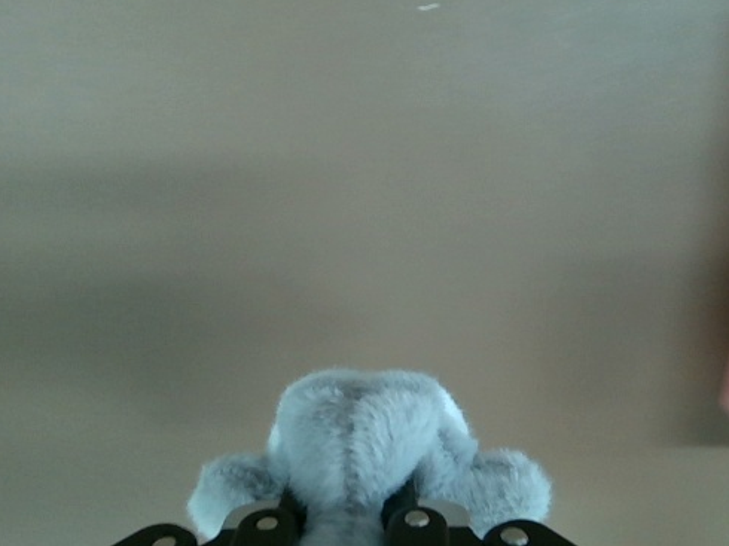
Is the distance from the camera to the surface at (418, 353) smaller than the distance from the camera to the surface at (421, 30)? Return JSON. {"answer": false}
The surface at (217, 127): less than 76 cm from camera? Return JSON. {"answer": true}
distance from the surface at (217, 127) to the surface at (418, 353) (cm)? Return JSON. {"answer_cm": 21.8}
